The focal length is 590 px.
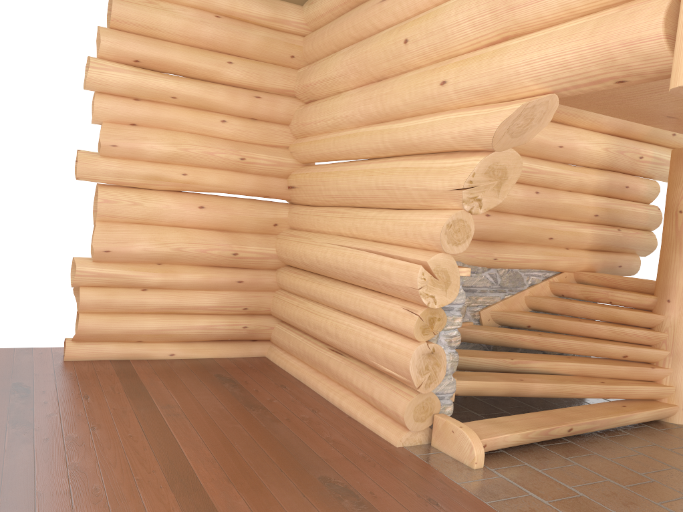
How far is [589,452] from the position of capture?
17.0 feet

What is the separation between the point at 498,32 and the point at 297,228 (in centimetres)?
377

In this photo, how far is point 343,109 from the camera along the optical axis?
612 cm

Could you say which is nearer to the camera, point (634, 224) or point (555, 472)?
point (555, 472)

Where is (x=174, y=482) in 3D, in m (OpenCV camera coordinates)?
(-1.10, 1.49, 3.90)

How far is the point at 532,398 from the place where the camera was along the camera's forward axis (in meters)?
6.72

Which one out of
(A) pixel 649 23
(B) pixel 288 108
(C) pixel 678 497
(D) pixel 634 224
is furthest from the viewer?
(D) pixel 634 224

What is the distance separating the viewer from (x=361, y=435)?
199 inches

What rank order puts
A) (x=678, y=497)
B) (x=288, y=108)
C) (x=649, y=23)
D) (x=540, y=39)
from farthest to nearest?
(x=288, y=108)
(x=678, y=497)
(x=540, y=39)
(x=649, y=23)

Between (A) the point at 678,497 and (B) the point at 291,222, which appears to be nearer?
(A) the point at 678,497

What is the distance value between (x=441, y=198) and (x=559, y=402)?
128 inches

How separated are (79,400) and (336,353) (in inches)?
97.1

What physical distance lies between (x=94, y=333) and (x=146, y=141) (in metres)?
2.21

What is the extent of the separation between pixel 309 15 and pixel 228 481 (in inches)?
214

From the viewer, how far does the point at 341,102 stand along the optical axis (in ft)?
20.2

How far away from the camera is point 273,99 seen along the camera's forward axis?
23.5 feet

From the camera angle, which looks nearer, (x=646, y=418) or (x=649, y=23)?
(x=649, y=23)

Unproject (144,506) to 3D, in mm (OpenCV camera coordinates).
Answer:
(-1184, 1501, 3553)

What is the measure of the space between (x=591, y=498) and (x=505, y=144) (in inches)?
102

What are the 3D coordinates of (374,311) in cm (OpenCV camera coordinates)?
(30, 50, 536)

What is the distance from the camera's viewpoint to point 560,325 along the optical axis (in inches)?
262

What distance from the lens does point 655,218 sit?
788 centimetres

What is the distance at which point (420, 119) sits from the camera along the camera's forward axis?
4.98m
